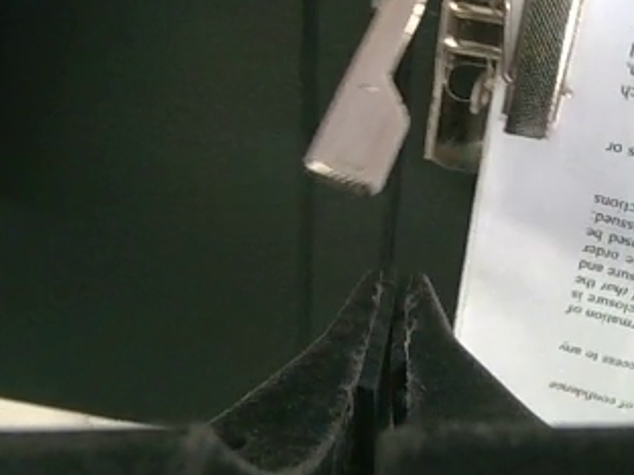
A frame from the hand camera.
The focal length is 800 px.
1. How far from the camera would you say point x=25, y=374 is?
around 9.6 inches
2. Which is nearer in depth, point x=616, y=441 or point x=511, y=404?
point x=616, y=441
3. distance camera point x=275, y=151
around 7.0 inches
